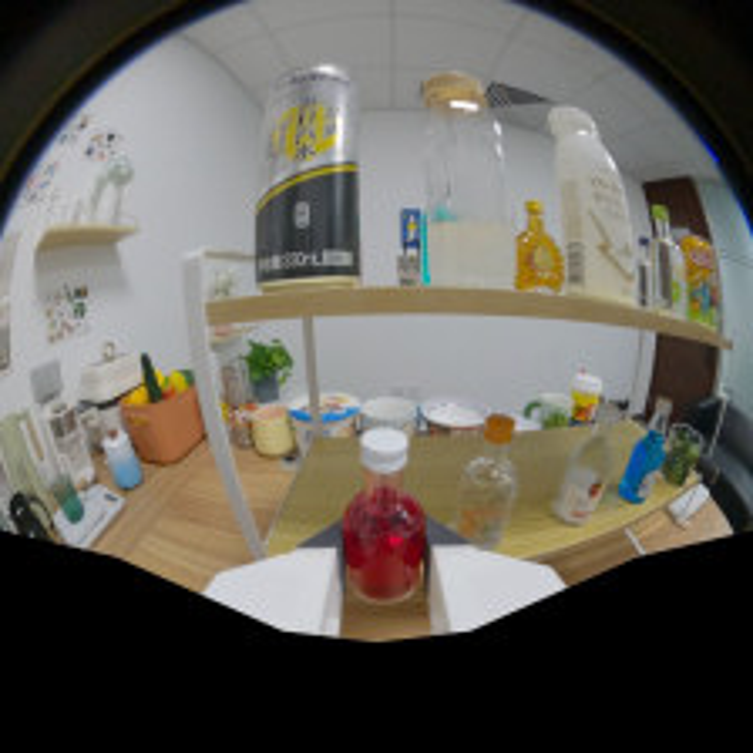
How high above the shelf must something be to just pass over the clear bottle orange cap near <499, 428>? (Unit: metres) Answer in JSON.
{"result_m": 0.097}
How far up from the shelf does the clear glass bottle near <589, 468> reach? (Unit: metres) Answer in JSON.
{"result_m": 0.095}
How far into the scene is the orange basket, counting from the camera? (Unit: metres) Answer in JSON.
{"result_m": 0.483}
